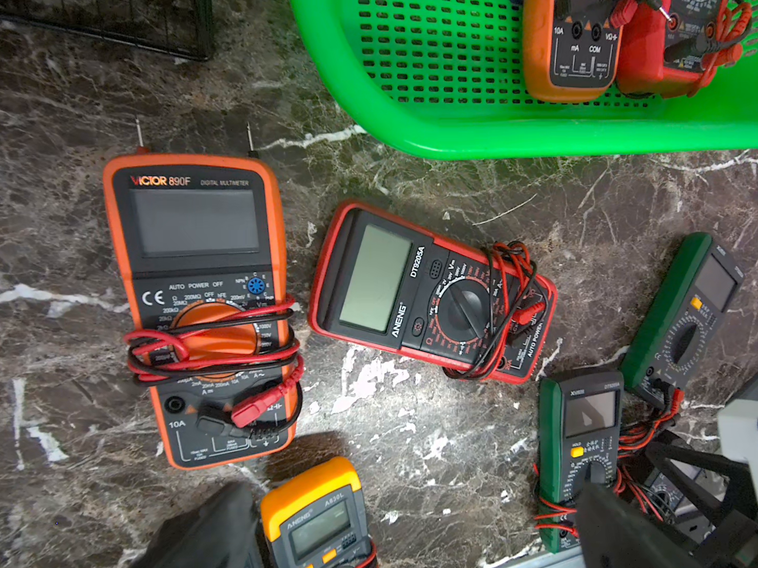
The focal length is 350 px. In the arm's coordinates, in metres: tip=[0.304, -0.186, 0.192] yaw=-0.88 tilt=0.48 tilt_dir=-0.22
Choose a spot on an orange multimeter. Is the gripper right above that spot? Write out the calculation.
Orange multimeter: pixel (194, 210)
Where the gripper would land: (323, 338)
Offset right in the image: about -0.067 m
Offset up in the image: about 0.081 m
Image right, in the arm's axes = (cos(yaw), sin(yaw)) = (cos(-0.88), sin(-0.88)) = (0.637, -0.771)
Image up, in the arm's axes = (-sin(yaw), cos(yaw)) = (0.771, 0.637)
Move = offset right * image right + offset up * image up = -0.067 * (0.637, -0.771) + 0.081 * (0.771, 0.637) = (0.020, 0.103) m
New position = tip + move = (0.304, -0.186) + (0.020, 0.103) = (0.324, -0.083) m
Length of the move = sqrt(0.020^2 + 0.103^2) = 0.105 m
Lined up (within 0.02 m)? 0.105 >= 0.02, so no
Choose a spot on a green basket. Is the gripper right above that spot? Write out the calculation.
Green basket: pixel (416, 62)
Where the gripper would land: (323, 338)
Offset right in the image: about 0.068 m
Offset up in the image: about 0.178 m
Image right, in the arm's axes = (cos(yaw), sin(yaw)) = (cos(-0.88), sin(-0.88)) = (0.637, -0.771)
Image up, in the arm's axes = (-sin(yaw), cos(yaw)) = (0.771, 0.637)
Move = offset right * image right + offset up * image up = 0.068 * (0.637, -0.771) + 0.178 * (0.771, 0.637) = (0.181, 0.061) m
New position = tip + move = (0.304, -0.186) + (0.181, 0.061) = (0.485, -0.125) m
Length of the move = sqrt(0.181^2 + 0.061^2) = 0.191 m
Lined up (within 0.02 m)? 0.191 >= 0.02, so no
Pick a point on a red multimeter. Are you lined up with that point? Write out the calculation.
Red multimeter: pixel (406, 296)
Where the gripper would land: (323, 338)
Offset right in the image: about 0.052 m
Offset up in the image: about 0.031 m
Image right, in the arm's axes = (cos(yaw), sin(yaw)) = (cos(-0.88), sin(-0.88)) = (0.637, -0.771)
Image up, in the arm's axes = (-sin(yaw), cos(yaw)) = (0.771, 0.637)
Move = offset right * image right + offset up * image up = 0.052 * (0.637, -0.771) + 0.031 * (0.771, 0.637) = (0.057, -0.020) m
New position = tip + move = (0.304, -0.186) + (0.057, -0.020) = (0.361, -0.206) m
Length of the move = sqrt(0.057^2 + (-0.020)^2) = 0.060 m
Lined up (within 0.02 m)? 0.060 >= 0.02, so no
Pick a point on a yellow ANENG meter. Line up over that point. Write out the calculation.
Yellow ANENG meter: pixel (314, 518)
Where the gripper would land: (323, 338)
Offset right in the image: about -0.016 m
Offset up in the image: about -0.111 m
Image right, in the arm's axes = (cos(yaw), sin(yaw)) = (cos(-0.88), sin(-0.88)) = (0.637, -0.771)
Image up, in the arm's axes = (-sin(yaw), cos(yaw)) = (0.771, 0.637)
Move = offset right * image right + offset up * image up = -0.016 * (0.637, -0.771) + (-0.111) * (0.771, 0.637) = (-0.096, -0.058) m
New position = tip + move = (0.304, -0.186) + (-0.096, -0.058) = (0.208, -0.244) m
Length of the move = sqrt((-0.096)^2 + (-0.058)^2) = 0.112 m
Lined up already (within 0.02 m)? 0.112 >= 0.02, so no
